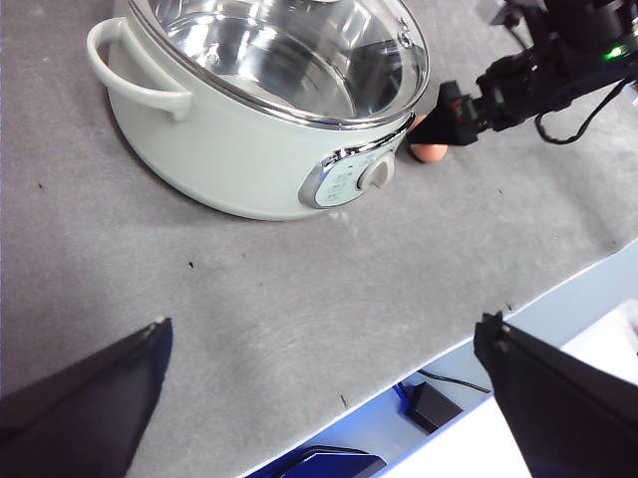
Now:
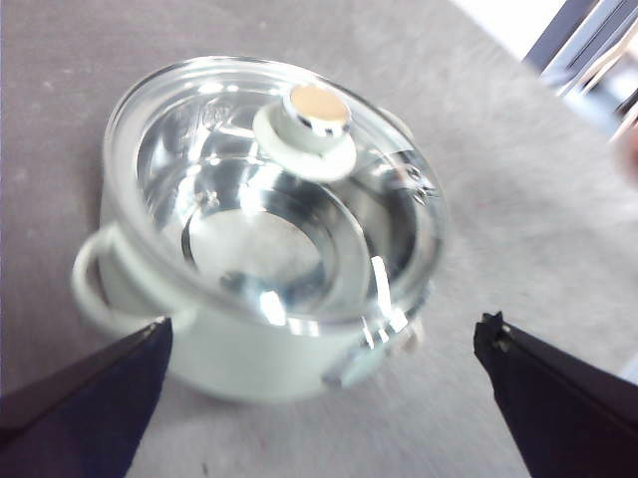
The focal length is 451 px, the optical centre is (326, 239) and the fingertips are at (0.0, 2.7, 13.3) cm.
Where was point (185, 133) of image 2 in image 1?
out of view
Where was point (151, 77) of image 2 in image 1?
out of view
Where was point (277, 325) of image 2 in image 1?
[265, 108]
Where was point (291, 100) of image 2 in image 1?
out of view
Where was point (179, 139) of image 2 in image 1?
out of view
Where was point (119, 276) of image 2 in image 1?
[127, 60]
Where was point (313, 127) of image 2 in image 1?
out of view
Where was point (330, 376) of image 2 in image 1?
[308, 192]
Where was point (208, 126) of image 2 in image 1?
out of view
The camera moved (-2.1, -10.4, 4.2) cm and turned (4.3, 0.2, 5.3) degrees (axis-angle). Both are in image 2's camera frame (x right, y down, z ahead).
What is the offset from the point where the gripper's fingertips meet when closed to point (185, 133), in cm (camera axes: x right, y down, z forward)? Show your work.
In image 1: out of view, so can't triangulate
Estimated depth ≈ 34.2 cm
Right of the camera = (x − centre x) × depth / focal length = (185 − 326) × 34.2 / 451 = -10.7 cm
Down from the camera = (y − centre y) × depth / focal length = (133 − 239) × 34.2 / 451 = -8.0 cm
From the fingertips = (right, down, depth) − fingertips = (-10.7, -8.0, 34.2) − (0.0, 2.7, 13.3) = (-10.7, -10.7, 20.9) cm
Between the fingers? no
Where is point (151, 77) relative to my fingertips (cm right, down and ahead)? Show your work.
In image 1: out of view, so can't triangulate
Estimated depth ≈ 32.3 cm
Right of the camera ≈ -12.4 cm
Down from the camera ≈ -11.5 cm
From the fingertips = (right, down, depth) − fingertips = (-12.4, -11.5, 32.3) − (0.0, 2.7, 13.3) = (-12.4, -14.2, 19.0) cm
Between the fingers? no
